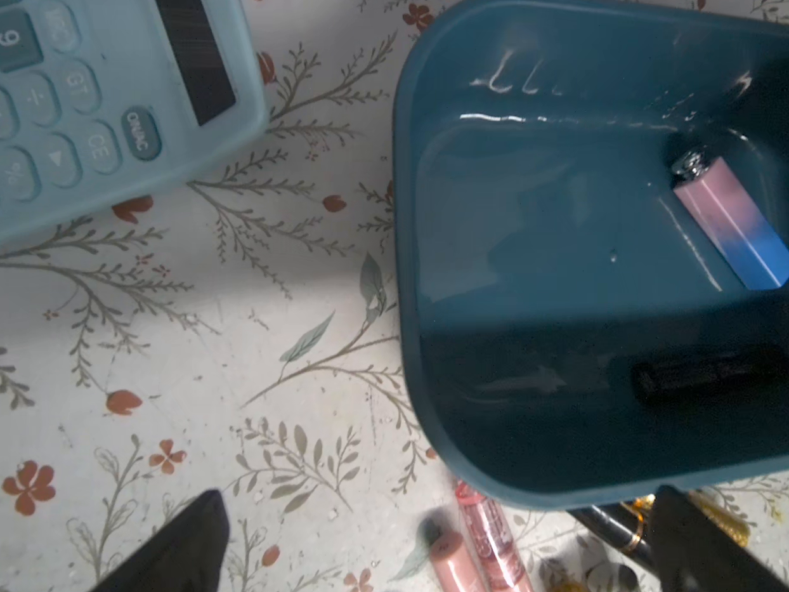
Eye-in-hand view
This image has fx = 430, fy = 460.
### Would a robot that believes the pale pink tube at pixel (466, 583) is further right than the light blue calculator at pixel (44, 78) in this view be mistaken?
No

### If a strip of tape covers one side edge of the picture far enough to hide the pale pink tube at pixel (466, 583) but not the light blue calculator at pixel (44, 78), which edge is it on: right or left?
Right

